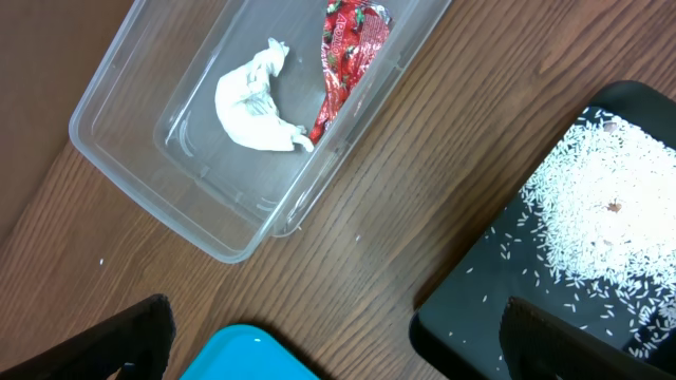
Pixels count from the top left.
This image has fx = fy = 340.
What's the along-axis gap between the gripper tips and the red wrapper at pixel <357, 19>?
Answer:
about 25.0cm
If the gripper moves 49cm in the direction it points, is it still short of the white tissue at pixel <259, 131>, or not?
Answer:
no
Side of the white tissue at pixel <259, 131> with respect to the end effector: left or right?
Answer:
left
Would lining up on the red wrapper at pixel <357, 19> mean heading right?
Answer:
yes
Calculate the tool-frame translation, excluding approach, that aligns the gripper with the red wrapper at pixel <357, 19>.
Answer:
right 1.7cm and up 8.1cm
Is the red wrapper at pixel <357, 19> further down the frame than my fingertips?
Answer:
no
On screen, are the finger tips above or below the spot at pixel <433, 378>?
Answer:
above
